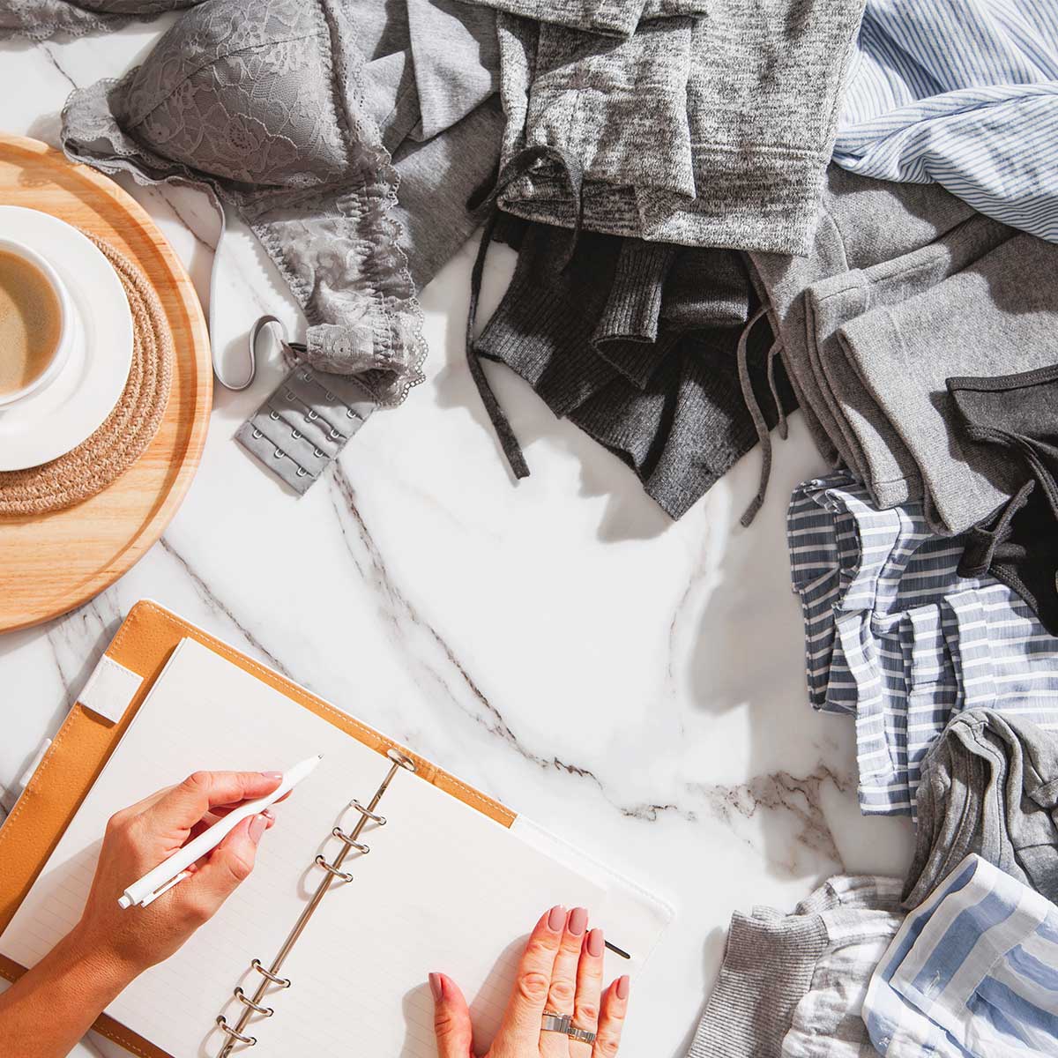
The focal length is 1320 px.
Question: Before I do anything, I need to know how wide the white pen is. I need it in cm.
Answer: Maybe 1.1 centimetres.

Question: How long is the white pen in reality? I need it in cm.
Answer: It measures roughly 13.5 centimetres.

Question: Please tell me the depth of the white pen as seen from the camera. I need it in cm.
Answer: Depth: 71.7 centimetres.

